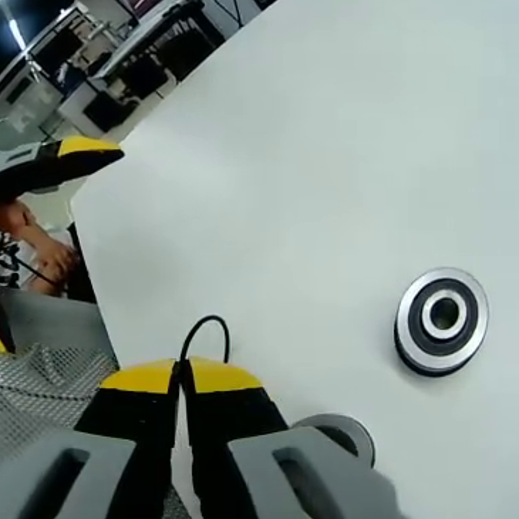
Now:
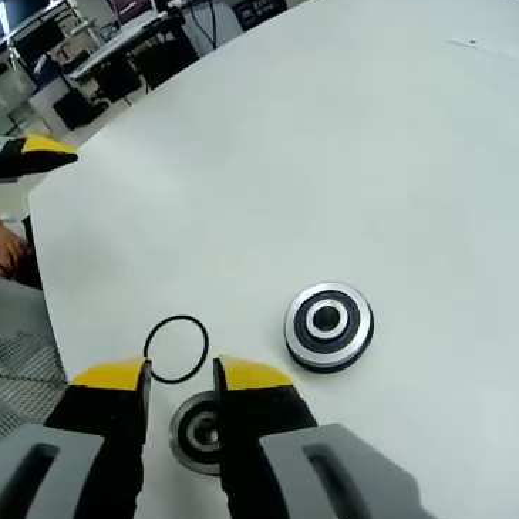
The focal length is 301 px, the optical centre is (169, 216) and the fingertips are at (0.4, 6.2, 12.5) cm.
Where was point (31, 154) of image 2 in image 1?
[69, 156]
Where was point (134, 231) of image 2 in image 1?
[195, 227]
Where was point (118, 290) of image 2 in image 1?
[185, 298]
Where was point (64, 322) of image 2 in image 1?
[125, 337]
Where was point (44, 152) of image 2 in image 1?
[84, 153]
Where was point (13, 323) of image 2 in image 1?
[67, 343]
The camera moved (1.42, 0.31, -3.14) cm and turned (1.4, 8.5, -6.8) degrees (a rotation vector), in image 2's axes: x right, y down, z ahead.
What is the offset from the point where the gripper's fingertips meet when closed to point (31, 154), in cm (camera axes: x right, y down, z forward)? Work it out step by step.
In image 1: (69, 156)
Lens distortion: too large to triangulate
Depth by eye ≈ 22.2 cm
Right of the camera ≈ -11.1 cm
Down from the camera ≈ -5.1 cm
Offset = (right, down, depth) − fingertips = (-11.1, -5.1, 22.2) − (0.4, 6.2, 12.5) = (-11.5, -11.3, 9.7) cm
Between the fingers? no
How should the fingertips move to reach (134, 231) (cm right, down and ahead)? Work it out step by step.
In image 1: (195, 227)
Lens distortion: small
Corrected for the turn = (195, 227) rotated by (-1.4, -8.5, 6.8) degrees = (148, 235)
Shift in x = 148 − 134 = 14 px
Pixels from centre = 148 − 169 = -21 px
Depth = (focal length × move right − pixels from centre × move ahead) / shift = (301 × 1.42 − (-21) × (-3.14)) / 14 = (427.42 − 65.94) / 14 = 361.48 / 14 = 25.8 cm
Right of the camera = (x − centre x) × depth / focal length = (134 − 169) × 25.8 / 301 = -3.0 cm
Down from the camera = (y − centre y) × depth / focal length = (231 − 216) × 25.8 / 301 = 1.3 cm
Offset = (right, down, depth) − fingertips = (-3.0, 1.3, 25.8) − (0.4, 6.2, 12.5) = (-3.4, -4.9, 13.3) cm
Between the fingers? no
